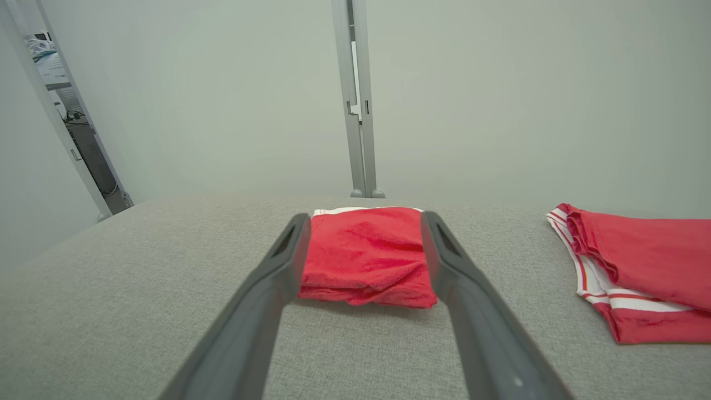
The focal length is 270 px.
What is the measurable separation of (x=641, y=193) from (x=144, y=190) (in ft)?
5.46

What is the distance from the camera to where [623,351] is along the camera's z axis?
0.688ft

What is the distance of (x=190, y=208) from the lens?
55.2cm

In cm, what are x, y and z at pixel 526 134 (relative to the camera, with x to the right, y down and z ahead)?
(42.7, -16.0, 67.6)

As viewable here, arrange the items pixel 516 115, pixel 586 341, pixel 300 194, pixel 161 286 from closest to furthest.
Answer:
pixel 586 341 < pixel 161 286 < pixel 516 115 < pixel 300 194

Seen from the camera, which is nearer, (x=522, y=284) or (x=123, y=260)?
(x=522, y=284)

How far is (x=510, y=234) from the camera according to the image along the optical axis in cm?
36.4

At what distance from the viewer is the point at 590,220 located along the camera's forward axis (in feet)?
1.00

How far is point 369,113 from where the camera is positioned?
2.480ft

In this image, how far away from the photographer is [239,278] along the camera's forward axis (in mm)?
330

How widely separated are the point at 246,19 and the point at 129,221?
1.909 feet

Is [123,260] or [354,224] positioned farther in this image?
[123,260]

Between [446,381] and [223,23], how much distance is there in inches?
36.65

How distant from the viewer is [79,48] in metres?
0.90

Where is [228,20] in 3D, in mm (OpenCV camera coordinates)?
(-346, -488, 740)

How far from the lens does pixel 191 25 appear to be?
0.77 metres

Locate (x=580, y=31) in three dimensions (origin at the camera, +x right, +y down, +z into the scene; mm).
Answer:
(479, -356, 560)

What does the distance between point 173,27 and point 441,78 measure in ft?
2.57

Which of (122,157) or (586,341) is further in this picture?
(122,157)

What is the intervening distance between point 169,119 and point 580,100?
1198 millimetres

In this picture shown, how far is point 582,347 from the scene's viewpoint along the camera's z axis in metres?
0.22

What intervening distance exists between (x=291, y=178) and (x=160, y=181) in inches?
23.00

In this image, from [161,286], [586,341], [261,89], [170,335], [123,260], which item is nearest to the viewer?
[586,341]
